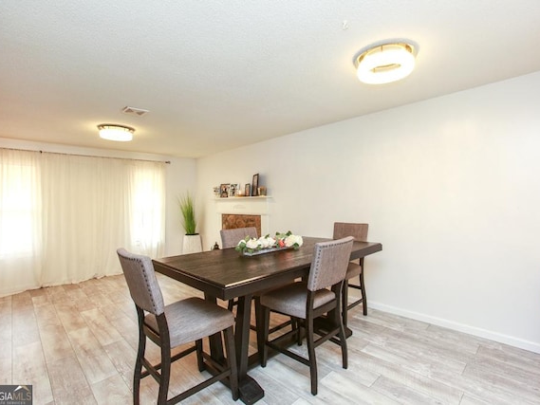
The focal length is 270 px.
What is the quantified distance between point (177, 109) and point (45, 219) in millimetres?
3125

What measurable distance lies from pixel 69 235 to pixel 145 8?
4.35 m

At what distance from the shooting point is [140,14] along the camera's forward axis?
145 centimetres

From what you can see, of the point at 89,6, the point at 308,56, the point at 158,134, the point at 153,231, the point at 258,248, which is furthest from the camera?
the point at 153,231

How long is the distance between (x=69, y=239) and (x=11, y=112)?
7.59 ft

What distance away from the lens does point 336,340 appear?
215cm

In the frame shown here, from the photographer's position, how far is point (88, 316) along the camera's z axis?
3.16m

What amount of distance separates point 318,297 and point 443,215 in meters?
1.62

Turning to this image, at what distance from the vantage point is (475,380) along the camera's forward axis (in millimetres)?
1859

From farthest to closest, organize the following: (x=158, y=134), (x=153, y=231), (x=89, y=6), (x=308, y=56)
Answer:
(x=153, y=231), (x=158, y=134), (x=308, y=56), (x=89, y=6)

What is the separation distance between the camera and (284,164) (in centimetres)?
416

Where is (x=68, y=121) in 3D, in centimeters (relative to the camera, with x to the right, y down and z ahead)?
(-235, -94, 326)

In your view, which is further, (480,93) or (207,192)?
(207,192)

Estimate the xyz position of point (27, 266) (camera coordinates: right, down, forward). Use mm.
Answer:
(-3634, 953, 4192)

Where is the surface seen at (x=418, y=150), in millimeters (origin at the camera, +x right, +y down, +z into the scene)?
(1537, -541, 2807)

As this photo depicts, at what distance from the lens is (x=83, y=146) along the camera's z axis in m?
4.65

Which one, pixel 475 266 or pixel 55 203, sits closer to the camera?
pixel 475 266

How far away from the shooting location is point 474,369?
198 cm

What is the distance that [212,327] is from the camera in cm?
163

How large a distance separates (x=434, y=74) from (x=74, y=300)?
15.8 ft

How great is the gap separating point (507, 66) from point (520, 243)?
1.42 m

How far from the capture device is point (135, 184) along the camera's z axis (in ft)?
16.9

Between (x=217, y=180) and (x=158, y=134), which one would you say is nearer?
(x=158, y=134)
